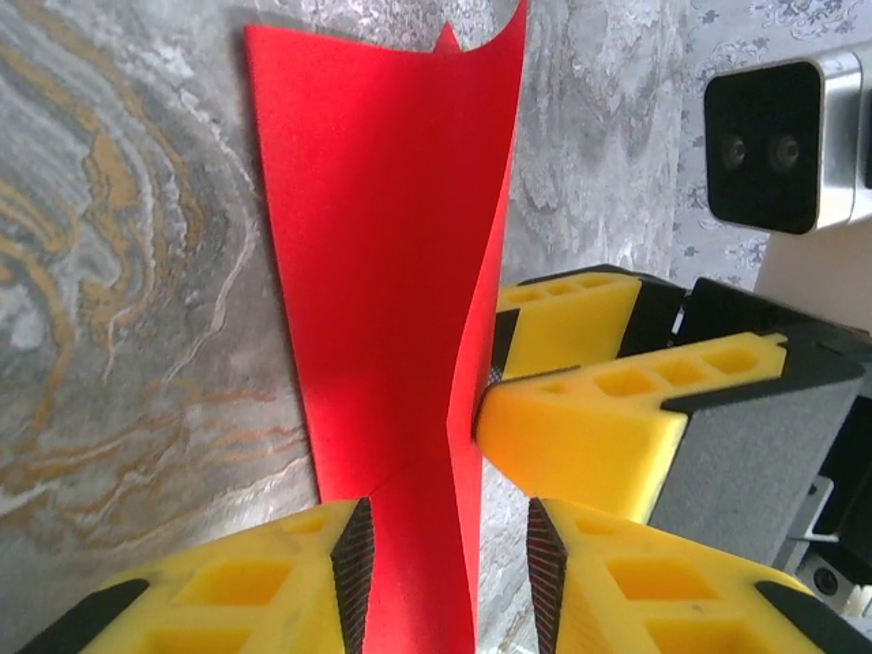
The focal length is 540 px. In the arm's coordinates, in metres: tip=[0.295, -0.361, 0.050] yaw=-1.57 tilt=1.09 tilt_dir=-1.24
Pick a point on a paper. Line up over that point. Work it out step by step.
Paper: pixel (382, 245)
Spot straight below the gripper: (296, 483)
Gap right in the image ~ 0.020 m
Gap up in the image ~ 0.048 m
Image right, in the arm's axes = (cos(yaw), sin(yaw)) = (cos(-1.57), sin(-1.57)) = (0.001, -1.000)
Image up, in the arm's axes = (-sin(yaw), cos(yaw)) = (1.000, 0.001)
Move = gap right * image right + gap up * image up = 0.020 * (0.001, -1.000) + 0.048 * (1.000, 0.001) = (0.048, -0.020) m
Target = tip + move = (0.295, -0.361) + (0.048, -0.020) = (0.343, -0.381) m
Length of the move = sqrt(0.048**2 + (-0.020)**2) = 0.052 m
Lined up already (within 0.02 m)? 0.052 >= 0.02, so no
